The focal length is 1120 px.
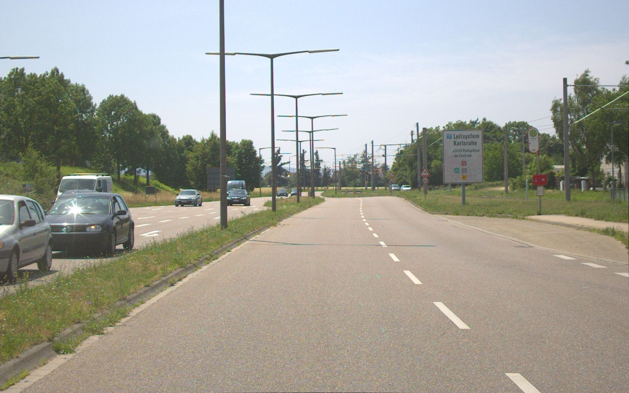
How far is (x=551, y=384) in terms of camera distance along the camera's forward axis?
883cm

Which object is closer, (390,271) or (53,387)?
(53,387)

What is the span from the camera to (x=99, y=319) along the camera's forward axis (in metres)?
12.1

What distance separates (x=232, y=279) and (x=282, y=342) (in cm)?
787

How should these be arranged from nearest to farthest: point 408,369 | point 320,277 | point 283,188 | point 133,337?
point 408,369 < point 133,337 < point 320,277 < point 283,188

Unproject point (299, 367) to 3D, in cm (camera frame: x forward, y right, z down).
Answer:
(958, -11, 148)

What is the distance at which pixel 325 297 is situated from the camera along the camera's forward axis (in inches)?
627

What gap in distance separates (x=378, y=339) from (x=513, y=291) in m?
6.28

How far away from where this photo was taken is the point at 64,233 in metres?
24.6

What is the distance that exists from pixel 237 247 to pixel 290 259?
12.1ft

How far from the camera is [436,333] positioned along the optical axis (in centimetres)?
1193

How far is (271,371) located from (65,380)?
1.69 m

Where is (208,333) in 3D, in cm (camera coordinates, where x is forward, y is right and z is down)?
(1199, -111, 150)

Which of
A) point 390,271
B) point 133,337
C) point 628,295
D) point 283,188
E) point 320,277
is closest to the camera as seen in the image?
point 133,337

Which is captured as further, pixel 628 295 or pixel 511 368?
pixel 628 295

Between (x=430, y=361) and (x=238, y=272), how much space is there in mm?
10977

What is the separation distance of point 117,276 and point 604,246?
17.2 metres

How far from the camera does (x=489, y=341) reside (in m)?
11.4

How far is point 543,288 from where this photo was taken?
17776 mm

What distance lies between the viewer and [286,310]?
1410cm

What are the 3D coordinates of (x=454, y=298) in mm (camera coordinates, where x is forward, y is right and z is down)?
(15939, 2022, 1492)

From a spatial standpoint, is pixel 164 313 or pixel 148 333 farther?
pixel 164 313

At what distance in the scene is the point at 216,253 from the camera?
2434cm
